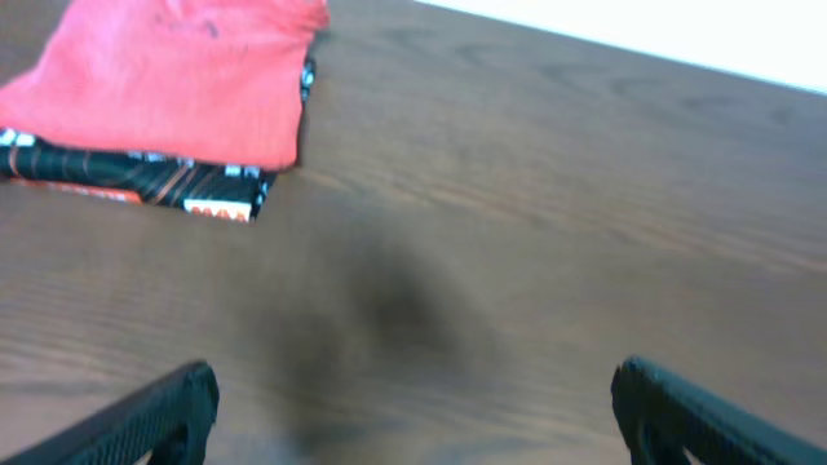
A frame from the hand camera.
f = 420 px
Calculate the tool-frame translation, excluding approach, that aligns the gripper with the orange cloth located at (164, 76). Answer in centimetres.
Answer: 19 to the left, 4 up
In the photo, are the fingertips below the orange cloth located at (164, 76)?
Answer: yes
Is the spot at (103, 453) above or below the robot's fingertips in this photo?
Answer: below
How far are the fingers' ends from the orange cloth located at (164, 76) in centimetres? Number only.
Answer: 33
